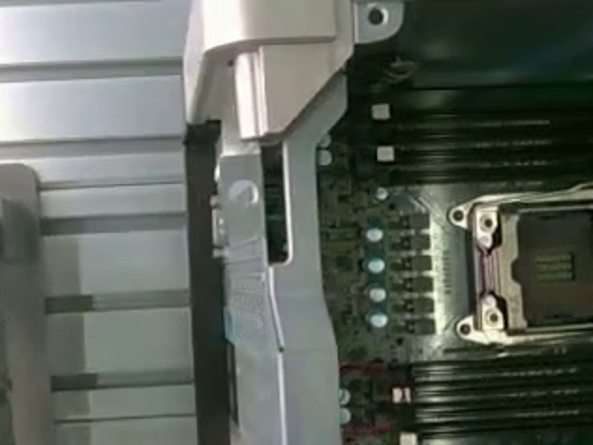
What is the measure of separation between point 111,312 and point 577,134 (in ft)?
0.82

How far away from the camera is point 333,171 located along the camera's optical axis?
375 mm

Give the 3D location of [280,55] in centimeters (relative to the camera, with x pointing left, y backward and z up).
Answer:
(0.5, -22.2, 4.9)

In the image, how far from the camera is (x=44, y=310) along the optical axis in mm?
357

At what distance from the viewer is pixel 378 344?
372mm

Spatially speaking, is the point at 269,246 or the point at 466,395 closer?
the point at 269,246

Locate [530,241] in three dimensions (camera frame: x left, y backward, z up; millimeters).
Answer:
(-114, -388, -10)

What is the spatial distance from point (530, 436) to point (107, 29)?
296 mm

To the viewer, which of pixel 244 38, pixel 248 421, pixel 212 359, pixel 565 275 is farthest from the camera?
pixel 565 275

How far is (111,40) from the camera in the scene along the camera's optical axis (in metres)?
0.38

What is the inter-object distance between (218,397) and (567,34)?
0.708 ft

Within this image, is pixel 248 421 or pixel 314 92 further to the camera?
pixel 248 421

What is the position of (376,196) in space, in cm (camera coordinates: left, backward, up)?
(-3.8, -37.2, 1.2)

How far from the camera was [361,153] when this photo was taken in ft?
1.23

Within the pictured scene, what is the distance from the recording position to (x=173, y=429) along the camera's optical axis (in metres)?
0.37

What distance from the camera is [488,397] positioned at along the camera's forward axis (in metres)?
0.38

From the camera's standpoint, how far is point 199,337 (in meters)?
0.36

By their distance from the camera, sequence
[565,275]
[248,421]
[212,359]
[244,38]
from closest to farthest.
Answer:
[244,38], [248,421], [212,359], [565,275]

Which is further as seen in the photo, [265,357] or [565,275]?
[565,275]

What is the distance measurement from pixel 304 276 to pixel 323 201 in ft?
0.48

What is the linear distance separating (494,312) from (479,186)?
6.3 cm

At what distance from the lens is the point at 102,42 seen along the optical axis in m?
0.38

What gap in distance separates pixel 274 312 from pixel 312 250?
23 millimetres
